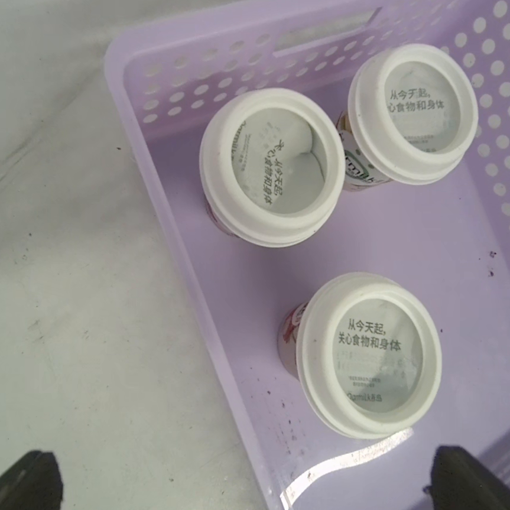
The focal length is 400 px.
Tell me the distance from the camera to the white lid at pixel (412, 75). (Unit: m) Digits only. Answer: 0.207
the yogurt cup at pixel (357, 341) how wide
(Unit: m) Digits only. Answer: 0.068
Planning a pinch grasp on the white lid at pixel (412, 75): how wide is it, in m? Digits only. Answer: 0.070
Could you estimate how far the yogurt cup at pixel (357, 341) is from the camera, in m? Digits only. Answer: 0.186
